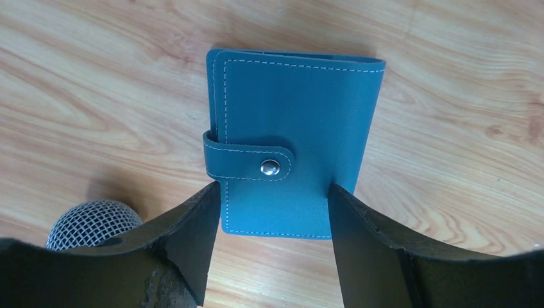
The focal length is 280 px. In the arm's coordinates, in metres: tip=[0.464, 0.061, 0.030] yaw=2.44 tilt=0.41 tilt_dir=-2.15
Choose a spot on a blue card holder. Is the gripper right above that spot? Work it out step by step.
Blue card holder: pixel (293, 99)
Spot straight below the gripper: (274, 189)
Gap right in the image ≈ 0.008 m
Gap up in the image ≈ 0.051 m
Image right, in the arm's axes = (cos(yaw), sin(yaw)) = (cos(2.44), sin(2.44)) = (-0.764, 0.645)
Image up, in the arm's axes = (-sin(yaw), cos(yaw)) = (-0.645, -0.764)
Move = gap right × image right + gap up × image up = 0.008 × (-0.764, 0.645) + 0.051 × (-0.645, -0.764) = (-0.039, -0.034) m
Target = tip + move = (0.464, 0.061) + (-0.039, -0.034) = (0.425, 0.027) m
Distance to move = √((-0.039)² + (-0.034)²) = 0.052 m
Lined up (within 0.02 m)? 0.052 ≥ 0.02, so no
